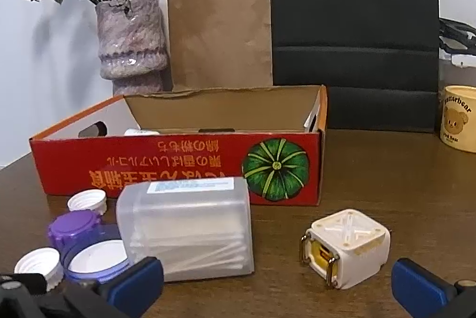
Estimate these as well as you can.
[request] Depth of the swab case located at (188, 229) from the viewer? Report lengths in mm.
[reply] The swab case located at (188, 229) sits about 212 mm away.
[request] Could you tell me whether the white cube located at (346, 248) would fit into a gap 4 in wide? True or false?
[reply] true
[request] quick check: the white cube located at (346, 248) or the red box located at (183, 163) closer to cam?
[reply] The white cube is in front.
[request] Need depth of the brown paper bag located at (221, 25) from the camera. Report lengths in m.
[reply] Roughly 0.561 m from the viewpoint.
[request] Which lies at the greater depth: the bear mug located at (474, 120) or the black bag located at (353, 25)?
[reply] The black bag is further away.
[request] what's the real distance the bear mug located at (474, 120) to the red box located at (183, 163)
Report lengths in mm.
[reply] That's roughly 368 mm.
